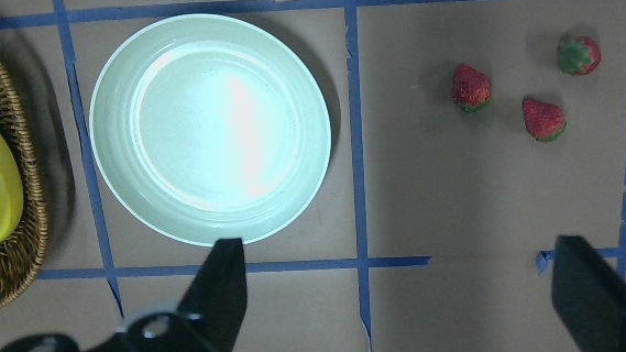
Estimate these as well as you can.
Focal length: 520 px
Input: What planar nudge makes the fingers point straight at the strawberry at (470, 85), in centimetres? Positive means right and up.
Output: 6.9, 2.0
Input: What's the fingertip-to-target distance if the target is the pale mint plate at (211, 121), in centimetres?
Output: 31.1
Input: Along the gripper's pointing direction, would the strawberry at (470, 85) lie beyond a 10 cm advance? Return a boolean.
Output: true
